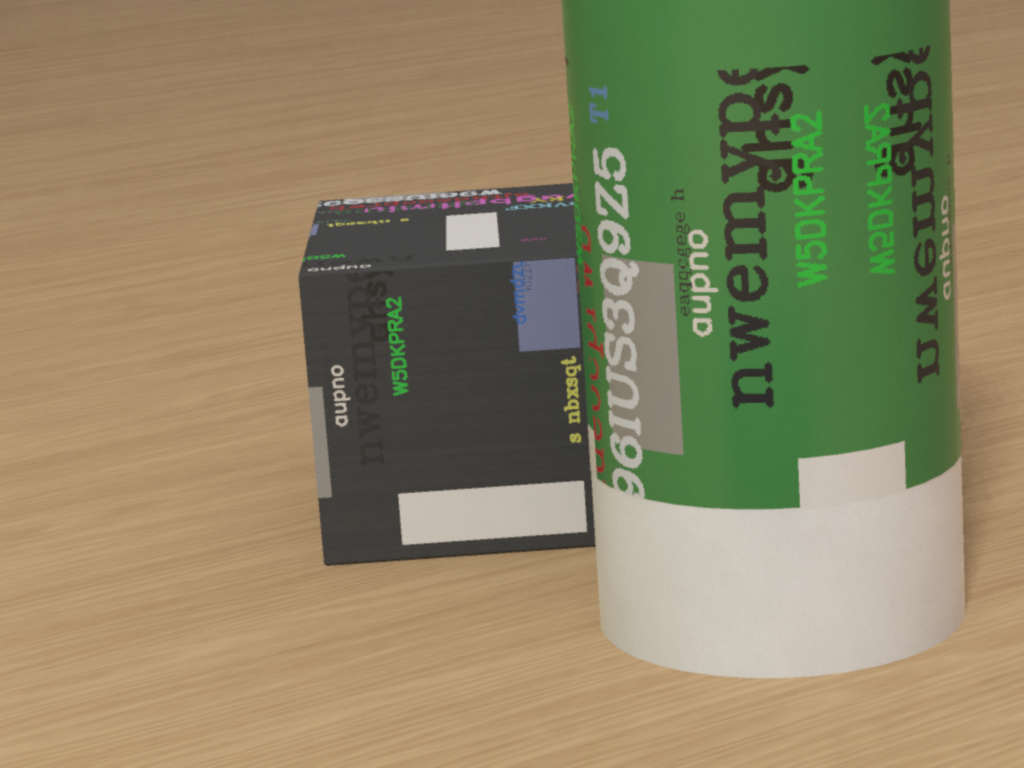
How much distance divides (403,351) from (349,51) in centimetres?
111.4

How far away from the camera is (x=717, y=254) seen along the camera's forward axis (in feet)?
1.88

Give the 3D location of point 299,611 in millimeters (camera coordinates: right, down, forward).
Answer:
(-53, 57, 663)

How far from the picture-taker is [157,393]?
0.89 metres

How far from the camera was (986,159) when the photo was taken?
1.22 metres

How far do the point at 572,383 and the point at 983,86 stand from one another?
0.80m

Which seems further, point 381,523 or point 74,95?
point 74,95

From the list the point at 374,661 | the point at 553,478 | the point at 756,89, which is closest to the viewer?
the point at 756,89

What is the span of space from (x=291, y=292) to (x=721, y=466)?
1.546 ft

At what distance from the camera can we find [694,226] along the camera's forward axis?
1.884 ft

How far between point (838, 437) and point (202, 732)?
0.16 m

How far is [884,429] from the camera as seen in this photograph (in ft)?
1.93

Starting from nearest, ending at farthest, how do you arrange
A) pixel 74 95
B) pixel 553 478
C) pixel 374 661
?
pixel 374 661, pixel 553 478, pixel 74 95

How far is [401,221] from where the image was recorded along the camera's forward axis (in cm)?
73.7

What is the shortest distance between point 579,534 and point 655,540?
96 mm

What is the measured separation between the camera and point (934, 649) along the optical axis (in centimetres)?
60.7

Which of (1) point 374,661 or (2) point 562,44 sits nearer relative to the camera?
(1) point 374,661

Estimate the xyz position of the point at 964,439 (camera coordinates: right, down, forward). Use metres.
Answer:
(0.133, 0.016, 0.773)

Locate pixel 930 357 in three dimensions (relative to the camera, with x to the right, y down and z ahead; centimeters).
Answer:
(9.4, -0.6, 59.4)

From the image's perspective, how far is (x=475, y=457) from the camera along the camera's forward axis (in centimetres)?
69.0

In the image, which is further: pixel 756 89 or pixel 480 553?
pixel 480 553

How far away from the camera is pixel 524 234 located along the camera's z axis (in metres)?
0.71

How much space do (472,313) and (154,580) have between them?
111 millimetres
